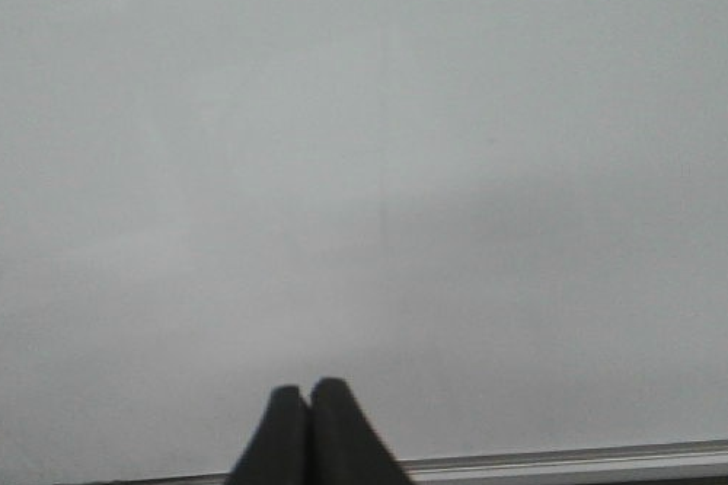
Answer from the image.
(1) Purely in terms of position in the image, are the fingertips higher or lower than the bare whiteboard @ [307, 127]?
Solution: The fingertips are lower in the image.
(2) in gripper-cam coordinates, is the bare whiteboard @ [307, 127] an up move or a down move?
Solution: To point straight at the bare whiteboard @ [307, 127], the robot's hand shifts in its camera picture up.
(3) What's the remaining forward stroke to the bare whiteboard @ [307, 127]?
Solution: For the fingertips to be even with the bare whiteboard @ [307, 127], the arm must advance 12.9cm.
